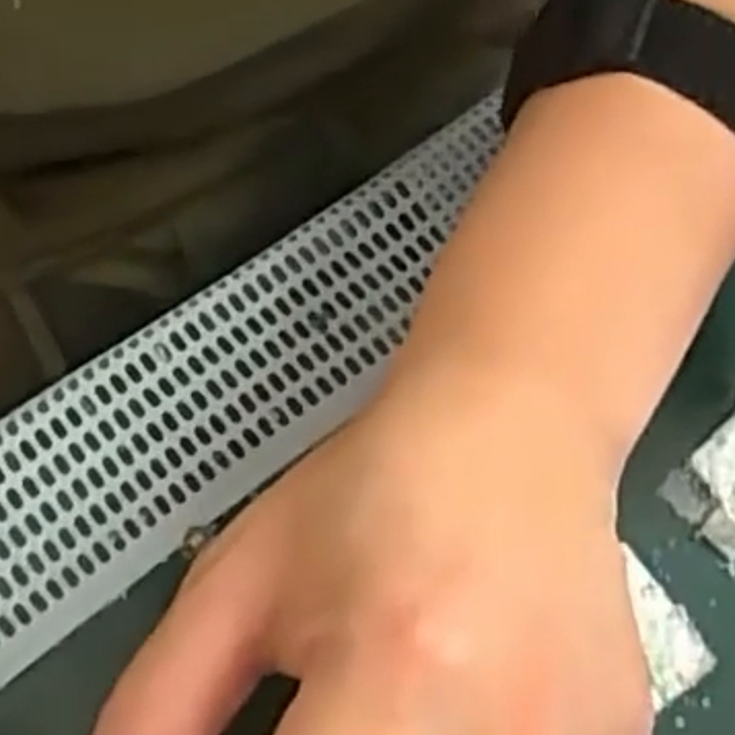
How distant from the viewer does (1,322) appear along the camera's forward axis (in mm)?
345

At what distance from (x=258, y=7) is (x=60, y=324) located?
16.2 centimetres

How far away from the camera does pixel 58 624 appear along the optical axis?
0.283 meters

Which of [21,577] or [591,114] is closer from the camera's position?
[591,114]

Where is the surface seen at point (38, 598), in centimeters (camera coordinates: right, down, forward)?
(-7.8, 5.4, 28.5)

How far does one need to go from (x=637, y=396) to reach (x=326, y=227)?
0.352 ft

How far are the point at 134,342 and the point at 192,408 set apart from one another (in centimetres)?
2.3

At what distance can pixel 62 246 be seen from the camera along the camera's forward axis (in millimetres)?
325

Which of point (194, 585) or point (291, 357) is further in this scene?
point (291, 357)

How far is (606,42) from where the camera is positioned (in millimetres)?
242

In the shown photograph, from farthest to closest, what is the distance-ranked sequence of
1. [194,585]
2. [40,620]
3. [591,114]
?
1. [40,620]
2. [591,114]
3. [194,585]

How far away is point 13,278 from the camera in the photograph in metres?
0.333

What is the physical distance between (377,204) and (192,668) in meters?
0.148

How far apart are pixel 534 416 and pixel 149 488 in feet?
0.368

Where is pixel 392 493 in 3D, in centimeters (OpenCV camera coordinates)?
(0.4, 2.1, 19.8)

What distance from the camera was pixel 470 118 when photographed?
315 millimetres

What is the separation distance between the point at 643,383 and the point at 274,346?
0.103 meters

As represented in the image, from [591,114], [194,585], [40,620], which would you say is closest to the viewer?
[194,585]

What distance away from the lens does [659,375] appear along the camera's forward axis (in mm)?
241

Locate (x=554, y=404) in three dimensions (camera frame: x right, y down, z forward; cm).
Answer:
(3.6, 0.7, 22.4)

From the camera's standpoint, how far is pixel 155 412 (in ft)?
0.969

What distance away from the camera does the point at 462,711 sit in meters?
0.182

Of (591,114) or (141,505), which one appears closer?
(591,114)
